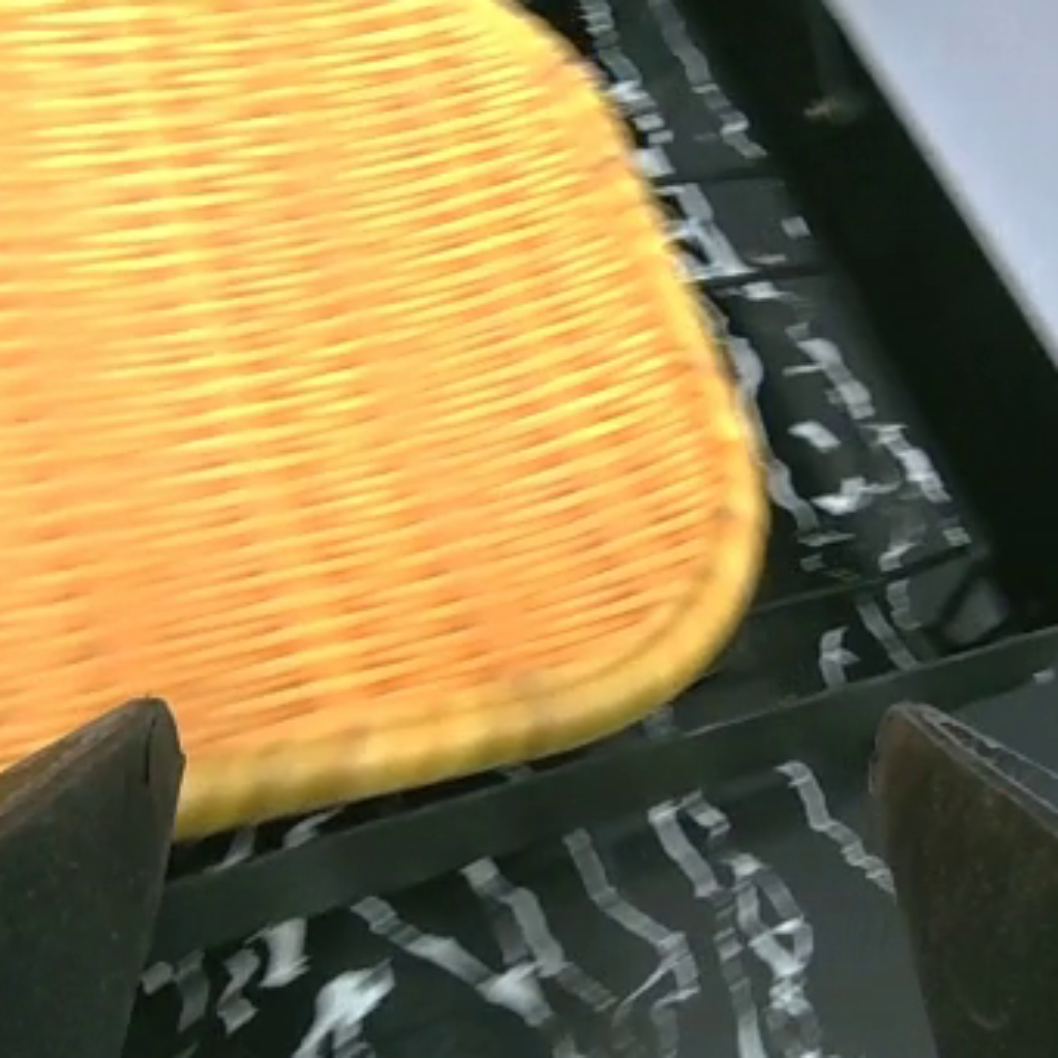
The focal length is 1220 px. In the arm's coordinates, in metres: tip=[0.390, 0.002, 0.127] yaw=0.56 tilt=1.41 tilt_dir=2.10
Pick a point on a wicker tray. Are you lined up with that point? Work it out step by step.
Wicker tray: pixel (203, 333)
Spot straight below the gripper: (409, 955)
Error right in the image ≈ -0.055 m
Error up in the image ≈ 0.109 m
Image right, in the arm's axes = (cos(yaw), sin(yaw)) = (cos(0.56), sin(0.56)) = (0.847, 0.531)
Image up, in the arm's axes = (-sin(yaw), cos(yaw)) = (-0.531, 0.847)
Move = error right · image right + error up · image up = -0.055 · (0.847, 0.531) + 0.109 · (-0.531, 0.847) = (-0.104, 0.063) m
Goal = tip + move = (0.390, 0.002) + (-0.104, 0.063) = (0.286, 0.065) m
Length of the move = √((-0.104)² + 0.063²) = 0.122 m
Lined up (within 0.02 m)? 0.122 ≥ 0.02, so no
